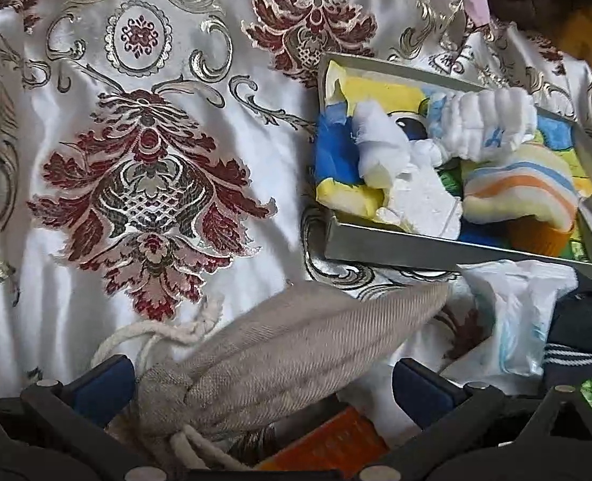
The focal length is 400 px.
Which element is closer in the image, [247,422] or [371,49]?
[247,422]

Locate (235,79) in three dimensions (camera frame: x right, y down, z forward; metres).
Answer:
(-0.057, -0.160, 0.371)

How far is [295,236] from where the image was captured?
0.265 meters

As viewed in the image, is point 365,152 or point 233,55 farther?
point 233,55

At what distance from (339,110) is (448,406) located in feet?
0.901

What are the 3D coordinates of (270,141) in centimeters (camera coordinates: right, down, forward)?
(-2.0, -8.2, 32.5)

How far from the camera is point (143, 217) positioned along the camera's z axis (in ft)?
0.736

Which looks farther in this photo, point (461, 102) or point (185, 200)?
point (461, 102)

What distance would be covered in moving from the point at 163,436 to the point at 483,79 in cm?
54.1

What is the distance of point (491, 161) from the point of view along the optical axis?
298mm

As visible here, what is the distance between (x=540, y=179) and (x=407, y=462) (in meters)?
0.276

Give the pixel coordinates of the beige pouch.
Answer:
(290,352)

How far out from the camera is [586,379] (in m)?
0.174

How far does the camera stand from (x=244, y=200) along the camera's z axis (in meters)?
0.258

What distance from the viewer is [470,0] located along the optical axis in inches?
21.53

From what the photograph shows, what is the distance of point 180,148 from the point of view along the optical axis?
251 mm

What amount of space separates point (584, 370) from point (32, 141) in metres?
0.380

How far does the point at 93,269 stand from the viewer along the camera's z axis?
195mm
